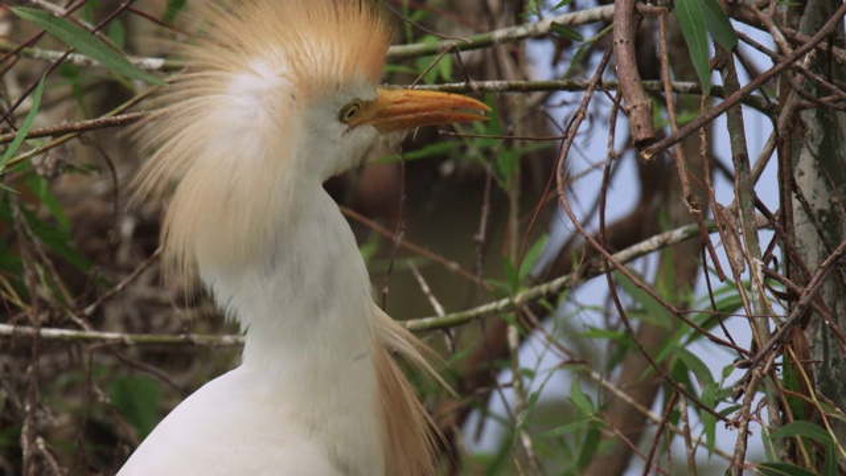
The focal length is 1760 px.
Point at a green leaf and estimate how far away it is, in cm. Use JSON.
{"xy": [85, 42], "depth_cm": 77.7}
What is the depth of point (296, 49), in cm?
82.4
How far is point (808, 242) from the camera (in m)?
0.798
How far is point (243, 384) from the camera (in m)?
0.849
